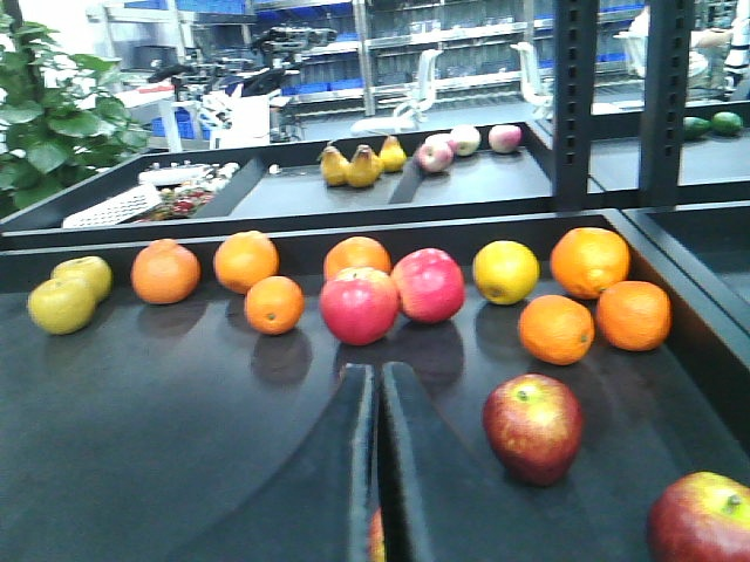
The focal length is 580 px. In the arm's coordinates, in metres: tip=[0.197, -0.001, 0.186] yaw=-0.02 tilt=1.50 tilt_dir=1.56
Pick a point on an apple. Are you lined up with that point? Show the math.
Apple: pixel (706, 522)
Where the gripper would land if lowered straight down: below the image
Error right in the image ≈ 0.178 m
Error up in the image ≈ 0.147 m
Image right, in the arm's axes = (cos(yaw), sin(yaw)) = (cos(-0.02), sin(-0.02)) = (1.000, -0.020)
Image up, in the arm's axes = (-sin(yaw), cos(yaw)) = (0.020, 1.000)
Move = error right · image right + error up · image up = 0.178 · (1.000, -0.020) + 0.147 · (0.020, 1.000) = (0.181, 0.143) m
Goal = tip + move = (0.197, -0.001) + (0.181, 0.143) = (0.378, 0.142) m
Length of the move = √(0.181² + 0.143²) = 0.231 m
Lined up (within 0.02 m)? 0.231 ≥ 0.02, so no
